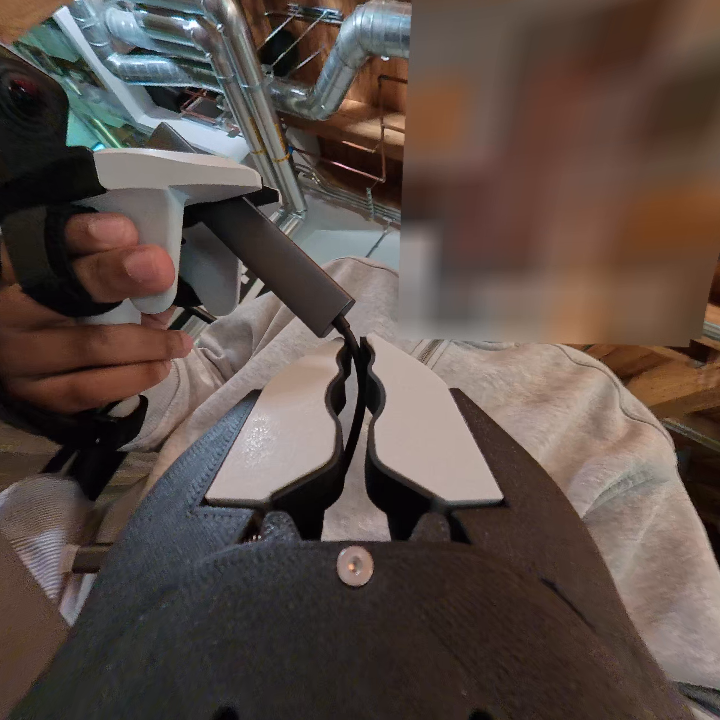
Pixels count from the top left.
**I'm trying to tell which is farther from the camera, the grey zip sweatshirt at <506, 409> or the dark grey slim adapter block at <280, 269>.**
The grey zip sweatshirt.

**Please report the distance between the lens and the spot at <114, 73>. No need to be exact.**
284 cm.

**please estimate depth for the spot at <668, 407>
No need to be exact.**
281 cm.

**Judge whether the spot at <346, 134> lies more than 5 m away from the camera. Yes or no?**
No.

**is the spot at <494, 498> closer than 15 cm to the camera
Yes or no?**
Yes.

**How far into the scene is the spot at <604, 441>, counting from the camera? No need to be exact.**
23 cm.

